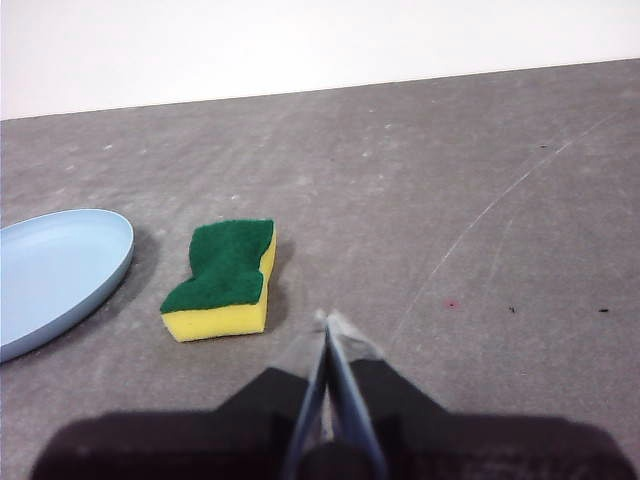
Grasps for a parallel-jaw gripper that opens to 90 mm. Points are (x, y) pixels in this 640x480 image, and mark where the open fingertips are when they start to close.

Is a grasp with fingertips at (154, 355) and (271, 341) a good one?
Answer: No

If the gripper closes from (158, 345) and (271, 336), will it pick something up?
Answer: No

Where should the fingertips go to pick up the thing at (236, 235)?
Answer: [[182, 280], [289, 263]]

